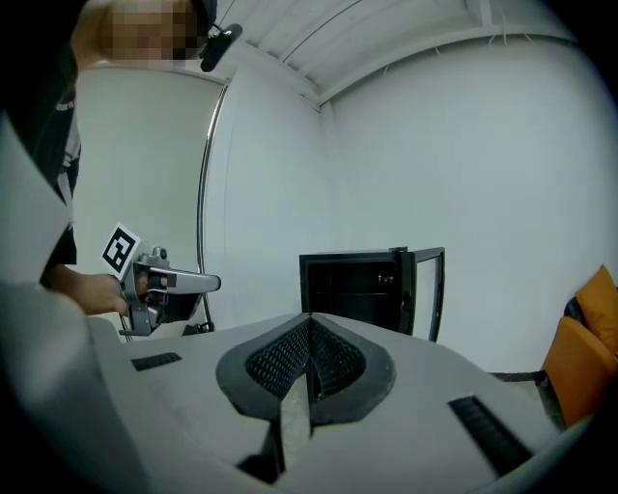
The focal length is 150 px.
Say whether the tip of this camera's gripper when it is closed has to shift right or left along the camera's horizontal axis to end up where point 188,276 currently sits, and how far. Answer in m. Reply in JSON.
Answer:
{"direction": "left", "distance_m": 0.166}

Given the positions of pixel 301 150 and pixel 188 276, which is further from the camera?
pixel 301 150

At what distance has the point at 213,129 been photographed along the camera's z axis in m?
0.67

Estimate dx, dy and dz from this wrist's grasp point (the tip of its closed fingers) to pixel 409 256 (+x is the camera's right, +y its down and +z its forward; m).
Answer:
(0.309, -0.017, 0.286)

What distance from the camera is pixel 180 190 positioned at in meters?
0.67

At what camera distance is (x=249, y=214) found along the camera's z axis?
31.74 inches

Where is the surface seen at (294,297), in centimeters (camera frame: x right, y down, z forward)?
(-11.4, 37.6, 98.5)

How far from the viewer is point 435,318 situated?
556mm

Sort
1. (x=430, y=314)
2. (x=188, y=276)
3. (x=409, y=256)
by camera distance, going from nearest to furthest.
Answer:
(x=188, y=276) < (x=409, y=256) < (x=430, y=314)

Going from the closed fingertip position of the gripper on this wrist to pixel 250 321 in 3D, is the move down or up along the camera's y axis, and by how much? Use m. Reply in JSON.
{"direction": "down", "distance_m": 0.402}

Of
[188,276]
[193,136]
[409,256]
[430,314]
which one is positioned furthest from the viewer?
[193,136]

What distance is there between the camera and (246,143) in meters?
0.79

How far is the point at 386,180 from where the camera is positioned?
3.202 feet

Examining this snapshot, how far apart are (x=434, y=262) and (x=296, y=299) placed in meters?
0.86

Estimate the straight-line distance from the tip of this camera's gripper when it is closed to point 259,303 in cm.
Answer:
82.2

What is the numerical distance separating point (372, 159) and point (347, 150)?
278mm

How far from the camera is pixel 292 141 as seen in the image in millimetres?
1037

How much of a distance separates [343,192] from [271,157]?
0.66 metres

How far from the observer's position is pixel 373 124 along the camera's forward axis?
0.98 m

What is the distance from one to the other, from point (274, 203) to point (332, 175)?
2.235ft

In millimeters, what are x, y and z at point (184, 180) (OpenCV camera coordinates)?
(-767, -389, 689)

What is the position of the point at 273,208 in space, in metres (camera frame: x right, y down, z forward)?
(-0.237, -0.230, 0.918)

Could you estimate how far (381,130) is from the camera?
3.090 feet

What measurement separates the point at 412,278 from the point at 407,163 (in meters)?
0.91

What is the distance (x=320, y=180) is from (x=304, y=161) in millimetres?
215

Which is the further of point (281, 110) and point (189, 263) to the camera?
point (281, 110)

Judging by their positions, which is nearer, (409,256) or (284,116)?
(409,256)
